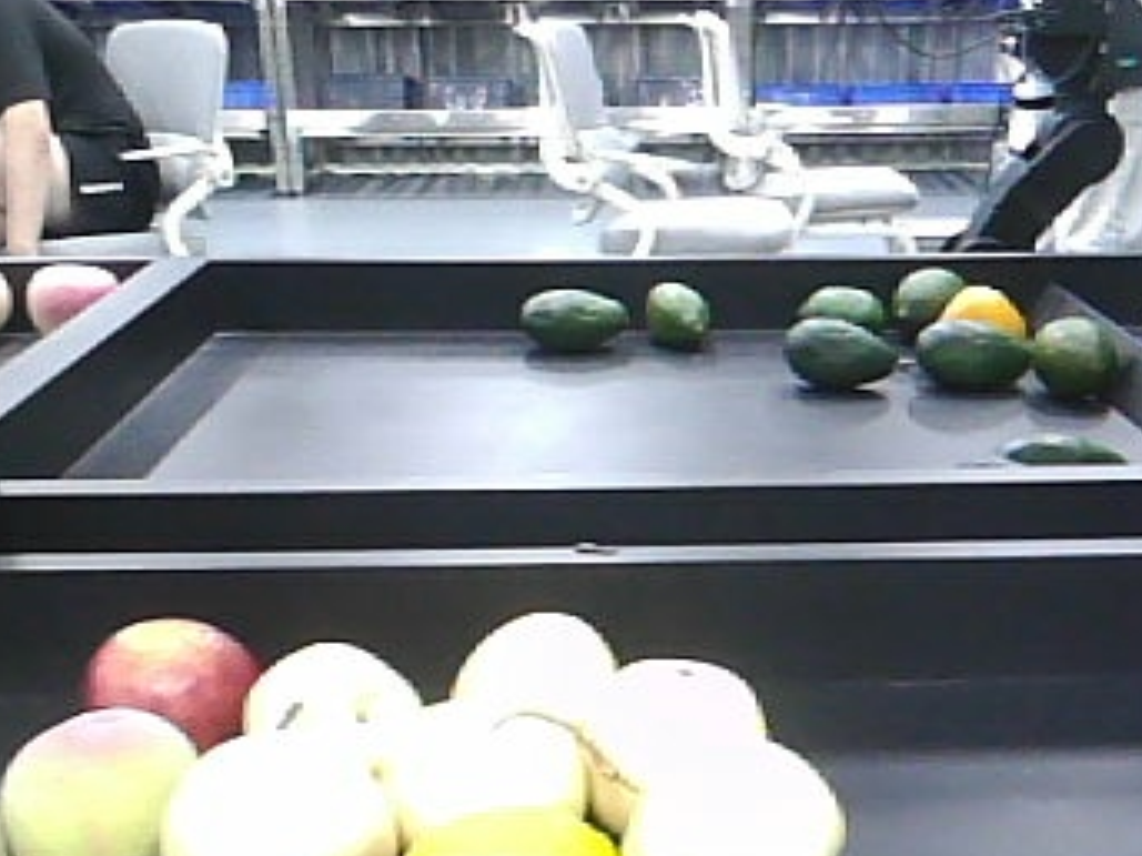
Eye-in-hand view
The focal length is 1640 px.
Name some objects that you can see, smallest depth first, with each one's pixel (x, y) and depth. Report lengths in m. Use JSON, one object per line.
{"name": "red apple", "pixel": [194, 674], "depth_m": 0.735}
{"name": "green avocado", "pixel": [824, 351], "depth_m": 1.377}
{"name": "green avocado", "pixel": [957, 354], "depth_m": 1.382}
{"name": "orange fruit", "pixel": [987, 304], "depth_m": 1.429}
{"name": "green avocado", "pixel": [564, 318], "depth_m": 1.499}
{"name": "red apple", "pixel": [54, 294], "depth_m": 1.512}
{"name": "green avocado", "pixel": [677, 314], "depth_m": 1.523}

